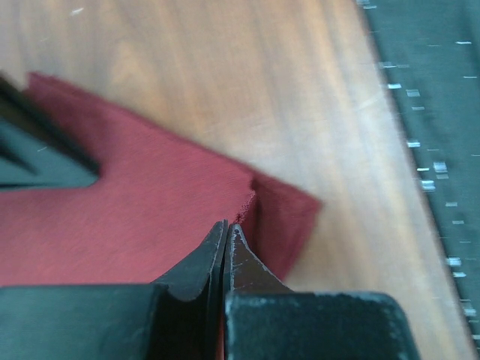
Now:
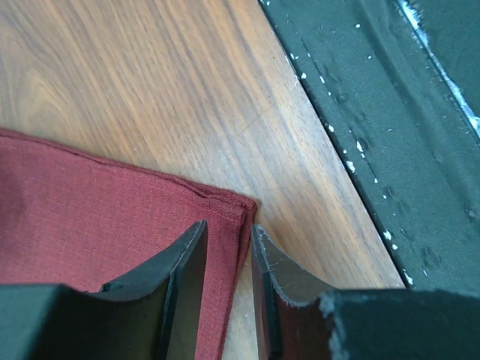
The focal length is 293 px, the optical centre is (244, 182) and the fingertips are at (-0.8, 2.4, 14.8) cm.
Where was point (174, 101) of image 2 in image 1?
[253, 92]
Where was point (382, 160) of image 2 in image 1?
[463, 185]
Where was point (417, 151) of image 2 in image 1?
out of view
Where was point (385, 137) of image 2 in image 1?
[469, 162]
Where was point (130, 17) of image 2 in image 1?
[222, 3]
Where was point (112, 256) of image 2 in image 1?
[168, 227]
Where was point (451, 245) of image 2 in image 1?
out of view
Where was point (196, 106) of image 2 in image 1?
[275, 100]
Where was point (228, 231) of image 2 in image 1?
[286, 226]
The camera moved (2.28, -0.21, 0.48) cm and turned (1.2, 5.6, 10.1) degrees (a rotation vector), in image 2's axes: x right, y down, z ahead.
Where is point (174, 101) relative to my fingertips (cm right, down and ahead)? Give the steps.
Match in image 1: (253, 92)
Lens distortion: small
Without the rotation = (253, 92) rotated by (-1.2, -5.6, -10.1) degrees = (209, 101)
Shift in x = 209 - 174 = 35 px
Pixels from centre = 209 - 244 = -35 px
Depth = (focal length · move right - pixels from centre · move ahead) / shift = (293 · 2.28 - (-35) · 0.48) / 35 = (668.04 - (-16.8)) / 35 = 684.84 / 35 = 19.6 cm
Right of the camera = (x - centre x) · depth / focal length = (174 - 244) · 19.6 / 293 = -4.7 cm
Down from the camera = (y - centre y) · depth / focal length = (101 - 182) · 19.6 / 293 = -5.4 cm
Offset = (right, down, depth) - fingertips = (-4.7, -5.4, 19.6) - (-0.8, 2.4, 14.8) = (-3.9, -7.8, 4.8) cm
If I closed now, would that point be between the fingertips? no
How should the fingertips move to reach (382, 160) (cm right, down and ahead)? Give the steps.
Match in image 1: (463, 185)
Lens distortion: small
Without the rotation = (463, 185) rotated by (-1.2, -5.6, -10.1) degrees = (419, 157)
Shift in x = 419 - 382 = 37 px
Pixels from centre = 419 - 244 = 175 px
Depth = (focal length · move right - pixels from centre · move ahead) / shift = (293 · 2.28 - 175 · 0.48) / 37 = (668.04 - 84) / 37 = 584.04 / 37 = 15.8 cm
Right of the camera = (x - centre x) · depth / focal length = (382 - 244) · 15.8 / 293 = 7.4 cm
Down from the camera = (y - centre y) · depth / focal length = (160 - 182) · 15.8 / 293 = -1.2 cm
Offset = (right, down, depth) - fingertips = (7.4, -1.2, 15.8) - (-0.8, 2.4, 14.8) = (8.2, -3.6, 1.0) cm
If I closed now, would that point be between the fingertips? no
